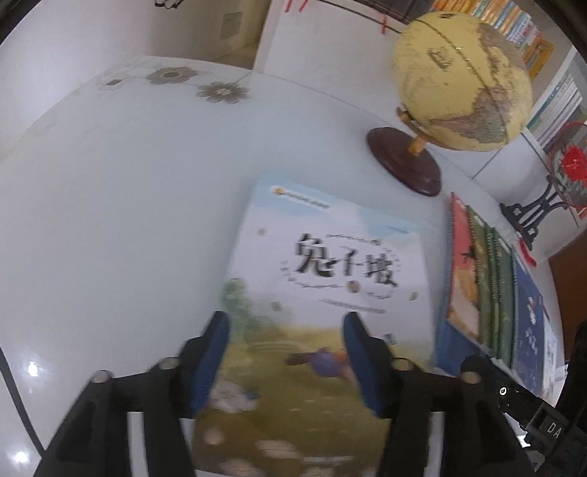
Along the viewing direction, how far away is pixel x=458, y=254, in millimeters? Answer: 243 mm from the camera.
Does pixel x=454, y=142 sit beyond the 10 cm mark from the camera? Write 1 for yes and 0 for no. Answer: 1
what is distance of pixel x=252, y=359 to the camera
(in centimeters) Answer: It's roughly 12.8 cm from the lens.
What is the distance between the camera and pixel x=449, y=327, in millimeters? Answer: Somewhere near 191 mm.
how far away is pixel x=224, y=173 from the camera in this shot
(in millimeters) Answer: That's 212 mm.
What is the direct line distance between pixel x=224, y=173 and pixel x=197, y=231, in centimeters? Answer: My estimate is 6.7 cm.
